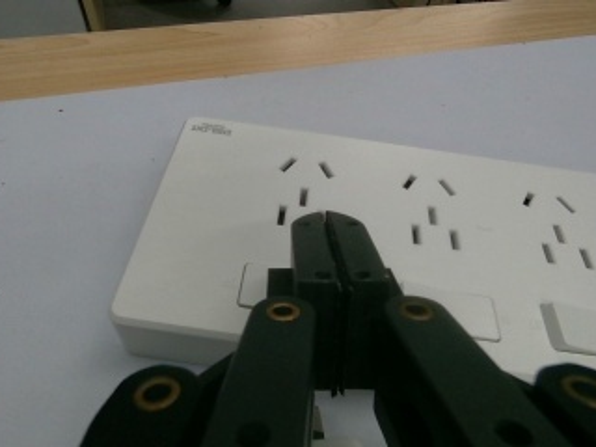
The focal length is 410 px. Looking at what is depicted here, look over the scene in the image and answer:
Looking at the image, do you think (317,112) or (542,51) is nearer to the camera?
(317,112)

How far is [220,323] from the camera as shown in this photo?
10.7 centimetres

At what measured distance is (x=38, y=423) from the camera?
10.9 cm

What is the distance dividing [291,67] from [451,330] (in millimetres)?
233

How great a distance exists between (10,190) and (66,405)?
0.09m

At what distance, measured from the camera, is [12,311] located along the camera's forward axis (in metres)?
0.13

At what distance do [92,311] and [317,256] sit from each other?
8.7 centimetres

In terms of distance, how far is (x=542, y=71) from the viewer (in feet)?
0.83

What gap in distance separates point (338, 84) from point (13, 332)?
0.19 meters

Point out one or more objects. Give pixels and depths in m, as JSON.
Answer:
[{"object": "strip", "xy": [462, 224], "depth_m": 0.138}]

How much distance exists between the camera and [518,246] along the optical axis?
135mm

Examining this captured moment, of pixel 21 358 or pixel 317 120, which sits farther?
pixel 317 120

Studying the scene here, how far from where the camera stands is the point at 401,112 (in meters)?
0.21

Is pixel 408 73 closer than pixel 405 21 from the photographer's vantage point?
Yes

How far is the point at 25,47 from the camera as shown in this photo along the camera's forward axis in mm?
247

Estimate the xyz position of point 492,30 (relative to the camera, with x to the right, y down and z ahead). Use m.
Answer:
(0.154, -0.153, 0.326)

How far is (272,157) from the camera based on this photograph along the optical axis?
0.15 metres

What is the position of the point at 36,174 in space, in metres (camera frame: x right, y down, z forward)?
(-0.108, -0.020, 0.161)
